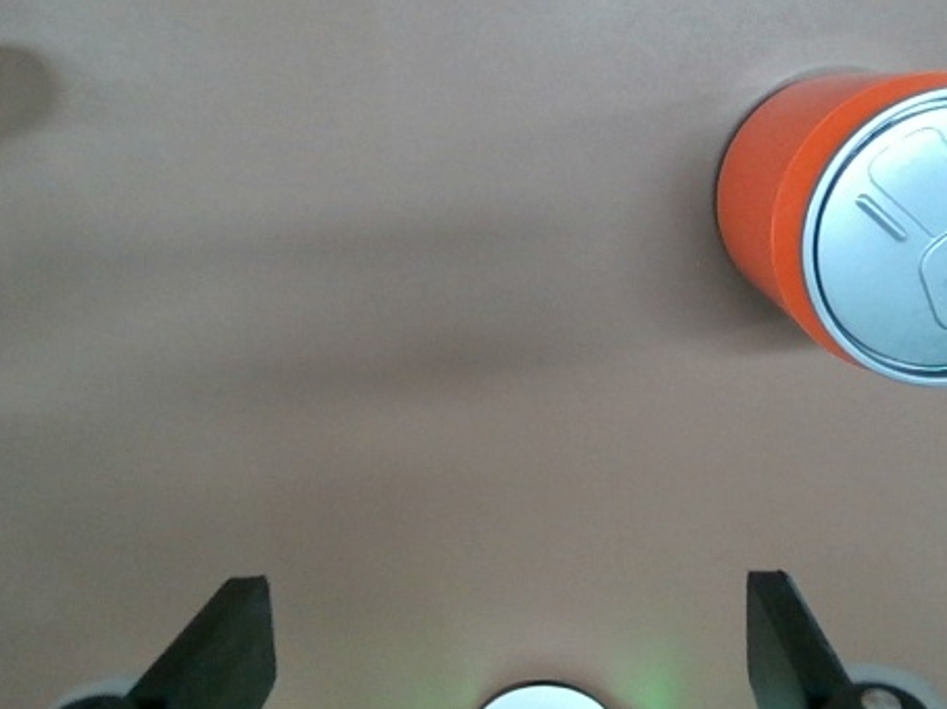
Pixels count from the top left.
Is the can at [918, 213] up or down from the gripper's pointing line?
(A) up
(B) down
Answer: A
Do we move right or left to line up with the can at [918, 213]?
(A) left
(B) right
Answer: B
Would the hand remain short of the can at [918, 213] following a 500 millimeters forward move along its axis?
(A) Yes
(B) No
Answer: B
